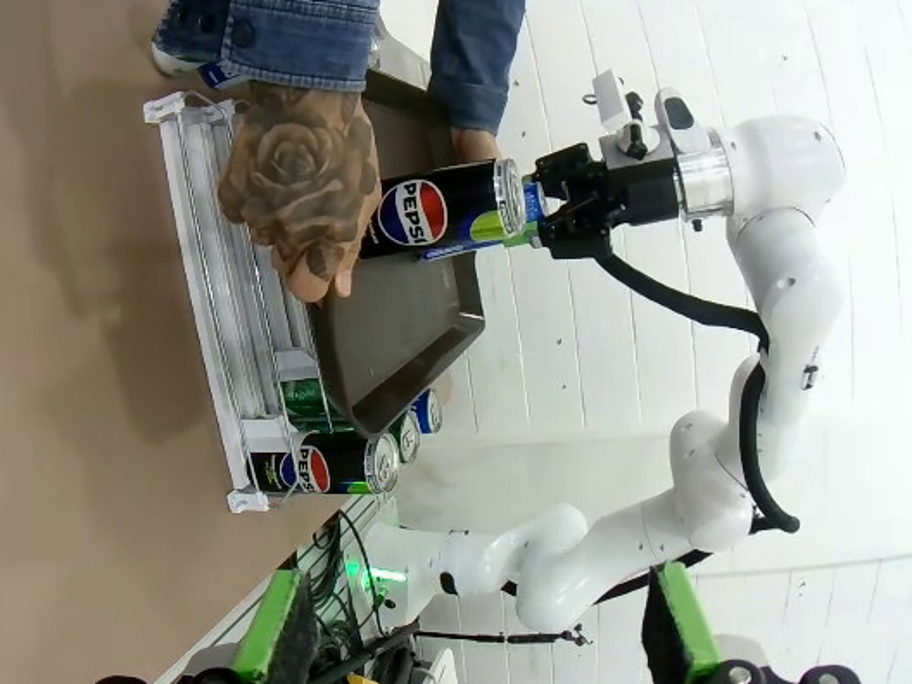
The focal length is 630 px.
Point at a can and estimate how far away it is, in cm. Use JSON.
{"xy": [329, 463], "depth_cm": 53.3}
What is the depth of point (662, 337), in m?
1.800
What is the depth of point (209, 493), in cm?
54.4
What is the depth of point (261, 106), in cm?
32.8
